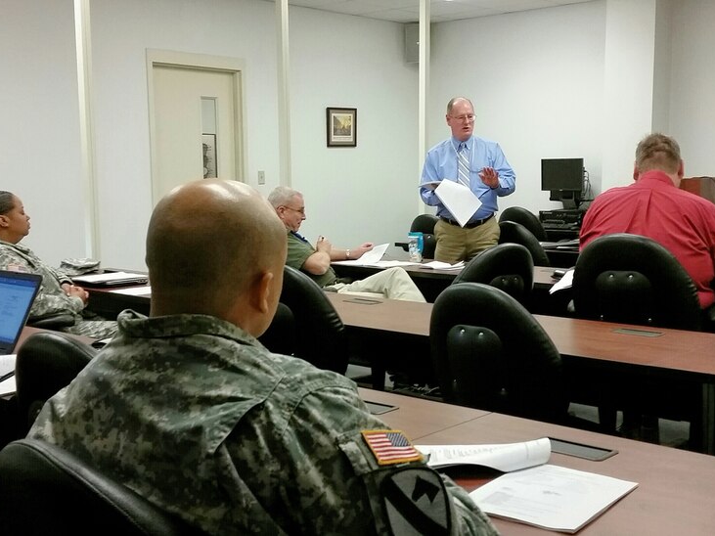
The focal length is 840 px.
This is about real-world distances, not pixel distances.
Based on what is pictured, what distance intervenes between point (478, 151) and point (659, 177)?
218 cm

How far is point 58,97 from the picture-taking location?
6.59m

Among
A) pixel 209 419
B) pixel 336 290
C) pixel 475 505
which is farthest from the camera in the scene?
pixel 336 290

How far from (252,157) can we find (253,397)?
23.6ft

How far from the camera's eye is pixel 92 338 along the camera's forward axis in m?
3.19

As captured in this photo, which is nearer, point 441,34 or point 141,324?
point 141,324

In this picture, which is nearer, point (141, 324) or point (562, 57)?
point (141, 324)

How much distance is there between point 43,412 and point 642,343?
1.82 metres

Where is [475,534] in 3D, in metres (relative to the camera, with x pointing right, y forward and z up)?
(0.16, 1.12, -0.35)

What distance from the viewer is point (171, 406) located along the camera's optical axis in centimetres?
102

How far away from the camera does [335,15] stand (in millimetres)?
8705

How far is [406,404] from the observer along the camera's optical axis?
6.40 ft

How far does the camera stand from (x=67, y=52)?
6.62m

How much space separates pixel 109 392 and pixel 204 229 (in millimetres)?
241

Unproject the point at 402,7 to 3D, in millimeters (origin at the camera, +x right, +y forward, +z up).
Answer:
(454, 8497, 2631)

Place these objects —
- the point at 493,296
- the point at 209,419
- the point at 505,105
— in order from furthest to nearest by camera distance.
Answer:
the point at 505,105
the point at 493,296
the point at 209,419

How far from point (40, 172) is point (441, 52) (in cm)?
478

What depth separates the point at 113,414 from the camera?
1058mm

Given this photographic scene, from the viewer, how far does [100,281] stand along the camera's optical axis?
4194mm

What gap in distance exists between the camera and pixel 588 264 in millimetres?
3103

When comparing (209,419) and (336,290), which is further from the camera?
(336,290)

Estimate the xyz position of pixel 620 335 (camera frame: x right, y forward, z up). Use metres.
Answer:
(0.81, 2.60, -0.21)

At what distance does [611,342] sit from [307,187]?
634 cm
